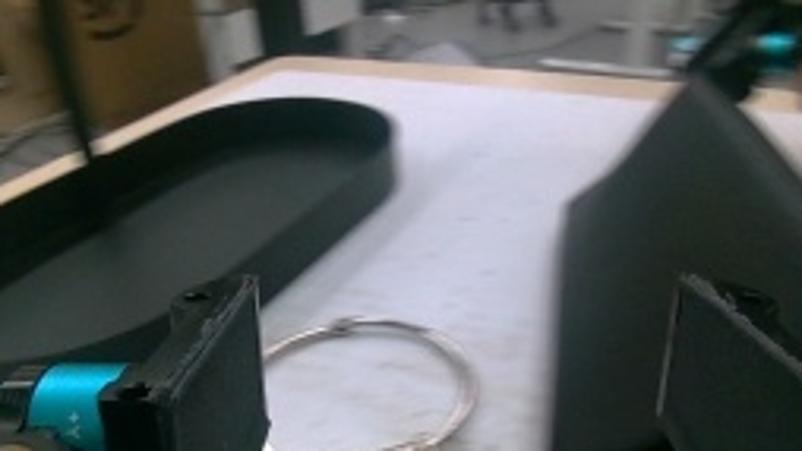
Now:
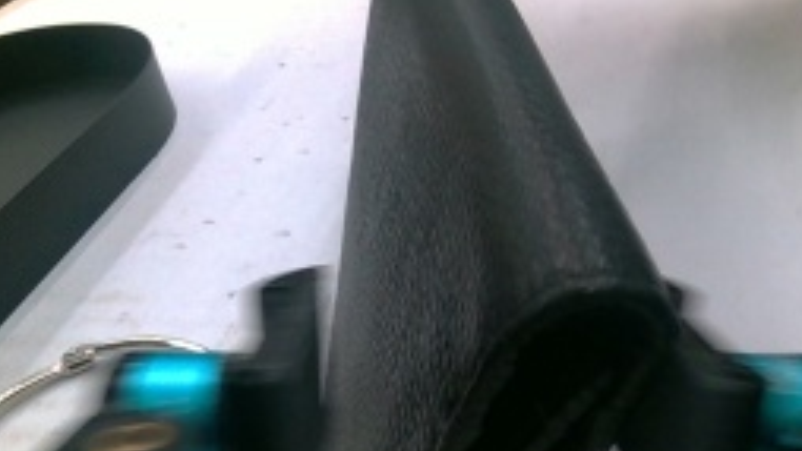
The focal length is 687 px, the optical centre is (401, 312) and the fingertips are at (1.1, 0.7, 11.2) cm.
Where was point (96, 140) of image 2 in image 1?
[354, 184]
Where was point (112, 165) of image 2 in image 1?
[360, 204]
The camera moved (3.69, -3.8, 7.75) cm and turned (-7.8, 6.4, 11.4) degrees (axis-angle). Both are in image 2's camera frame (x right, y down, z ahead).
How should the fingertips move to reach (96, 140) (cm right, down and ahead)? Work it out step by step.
Match in image 1: (354, 184)
Lens distortion: small
Corrected for the turn = (354, 184) rotated by (7.8, -6.4, -11.4) degrees = (238, 102)
Shift in x = 238 - 96 = 142 px
Pixels from centre = 238 - 401 = -163 px
Depth = (focal length * move right - pixels from centre * move ahead) / shift = (687 * 3.69 - (-163) * 7.75) / 142 = (2535.03 - (-1263.25)) / 142 = 3798.28 / 142 = 26.7 cm
Right of the camera = (x - centre x) * depth / focal length = (96 - 401) * 26.7 / 687 = -11.9 cm
Down from the camera = (y - centre y) * depth / focal length = (140 - 312) * 26.7 / 687 = -6.7 cm
Offset = (right, down, depth) - fingertips = (-11.9, -6.7, 26.7) - (1.1, 0.7, 11.2) = (-13.0, -7.4, 15.5) cm
Between the fingers? no
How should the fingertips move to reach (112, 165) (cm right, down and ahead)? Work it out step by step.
Match in image 1: (360, 204)
Lens distortion: small
Corrected for the turn = (360, 204) rotated by (7.8, -6.4, -11.4) degrees = (249, 122)
Shift in x = 249 - 112 = 137 px
Pixels from centre = 249 - 401 = -152 px
Depth = (focal length * move right - pixels from centre * move ahead) / shift = (687 * 3.69 - (-152) * 7.75) / 137 = (2535.03 - (-1178)) / 137 = 3713.03 / 137 = 27.1 cm
Right of the camera = (x - centre x) * depth / focal length = (112 - 401) * 27.1 / 687 = -11.4 cm
Down from the camera = (y - centre y) * depth / focal length = (165 - 312) * 27.1 / 687 = -5.8 cm
Offset = (right, down, depth) - fingertips = (-11.4, -5.8, 27.1) - (1.1, 0.7, 11.2) = (-12.5, -6.5, 15.9) cm
Between the fingers? no
